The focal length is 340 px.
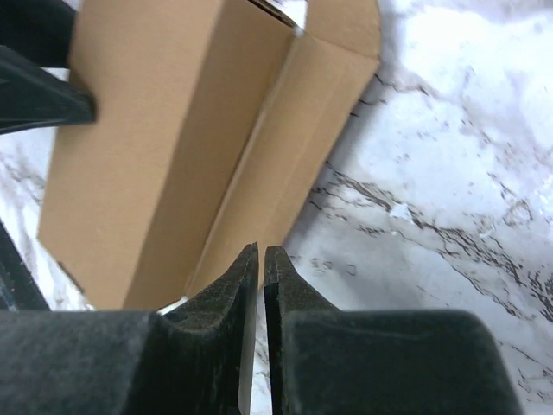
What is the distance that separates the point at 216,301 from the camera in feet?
0.279

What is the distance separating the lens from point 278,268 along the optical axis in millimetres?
112

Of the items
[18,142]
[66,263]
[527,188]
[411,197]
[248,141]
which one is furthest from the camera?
[18,142]

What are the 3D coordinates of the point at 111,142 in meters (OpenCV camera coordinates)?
(-0.082, -0.033, 0.167)

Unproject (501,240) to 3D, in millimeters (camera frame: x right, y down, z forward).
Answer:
(87, 12, 132)

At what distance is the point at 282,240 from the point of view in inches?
6.91

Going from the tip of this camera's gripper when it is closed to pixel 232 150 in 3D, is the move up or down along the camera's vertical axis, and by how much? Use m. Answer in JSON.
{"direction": "up", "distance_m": 0.048}

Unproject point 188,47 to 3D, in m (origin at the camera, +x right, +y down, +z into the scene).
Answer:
(-0.036, -0.064, 0.134)

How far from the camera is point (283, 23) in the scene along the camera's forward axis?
0.487 feet

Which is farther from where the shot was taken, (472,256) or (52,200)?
(52,200)

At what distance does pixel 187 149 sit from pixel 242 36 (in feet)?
0.170

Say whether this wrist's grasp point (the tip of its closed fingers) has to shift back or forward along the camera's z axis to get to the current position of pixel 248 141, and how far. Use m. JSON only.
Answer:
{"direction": "forward", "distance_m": 0.024}

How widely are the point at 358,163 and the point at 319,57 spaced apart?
5.1 centimetres

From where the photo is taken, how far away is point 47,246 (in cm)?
21.1

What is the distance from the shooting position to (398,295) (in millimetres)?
155

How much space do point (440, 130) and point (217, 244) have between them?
12.7 cm

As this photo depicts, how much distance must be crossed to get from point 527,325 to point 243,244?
0.131m

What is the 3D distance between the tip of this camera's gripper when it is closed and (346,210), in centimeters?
4.5

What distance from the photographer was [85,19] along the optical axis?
166mm

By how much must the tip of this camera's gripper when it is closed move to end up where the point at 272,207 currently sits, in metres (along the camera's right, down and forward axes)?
(0.004, -0.019, 0.023)

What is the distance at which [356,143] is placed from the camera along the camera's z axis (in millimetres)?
157

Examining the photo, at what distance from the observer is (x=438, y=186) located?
0.462 feet

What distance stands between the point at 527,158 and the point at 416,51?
0.196 feet

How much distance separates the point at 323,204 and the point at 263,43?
0.078 metres

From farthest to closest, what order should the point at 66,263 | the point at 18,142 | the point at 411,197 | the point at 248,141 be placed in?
the point at 18,142, the point at 66,263, the point at 248,141, the point at 411,197

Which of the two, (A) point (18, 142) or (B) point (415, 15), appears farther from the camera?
(A) point (18, 142)
